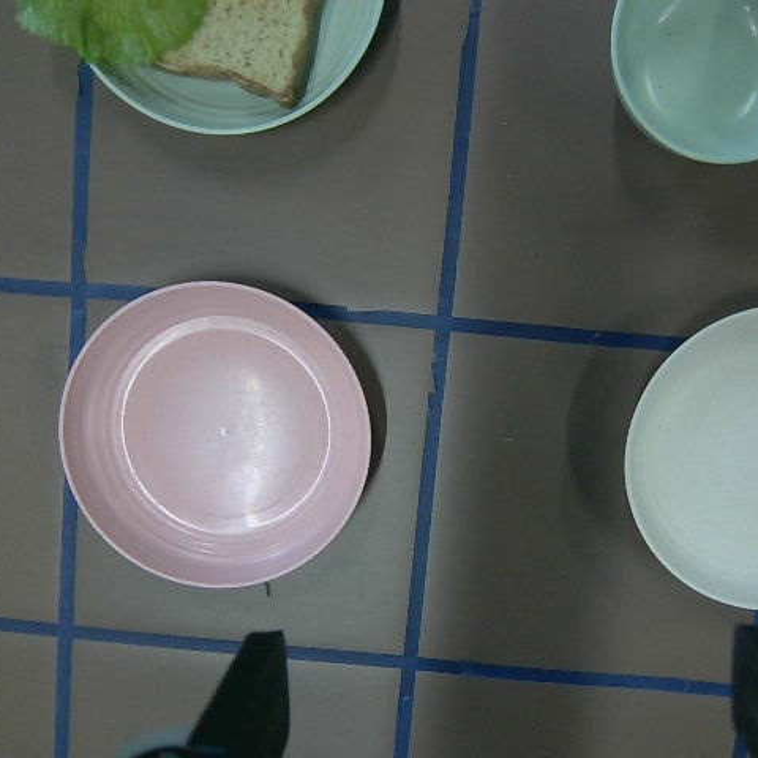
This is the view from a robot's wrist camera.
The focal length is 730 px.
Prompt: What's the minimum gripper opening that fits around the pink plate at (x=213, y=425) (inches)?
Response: About 7.9 in, judging by the image.

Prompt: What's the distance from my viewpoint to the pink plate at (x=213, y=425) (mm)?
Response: Approximately 498 mm.

